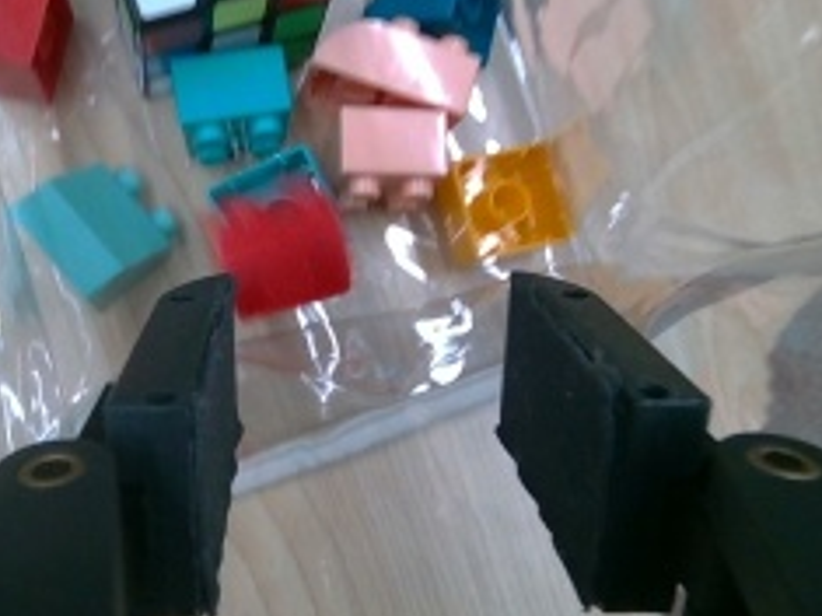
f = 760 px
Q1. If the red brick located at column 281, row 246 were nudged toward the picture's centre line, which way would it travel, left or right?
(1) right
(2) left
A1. 1

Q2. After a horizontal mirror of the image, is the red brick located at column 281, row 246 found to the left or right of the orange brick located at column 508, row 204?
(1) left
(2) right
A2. 2

